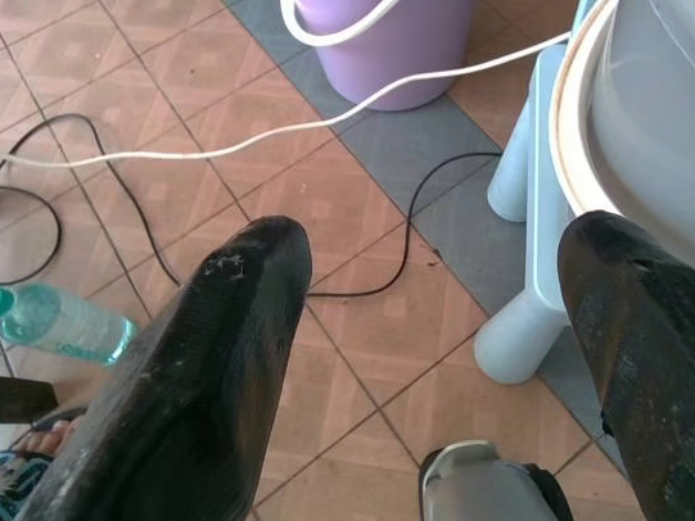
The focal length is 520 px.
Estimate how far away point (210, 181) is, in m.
0.827
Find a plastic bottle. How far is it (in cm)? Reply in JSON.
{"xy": [40, 316], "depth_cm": 56.1}
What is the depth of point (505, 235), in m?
0.758
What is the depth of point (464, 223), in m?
0.768
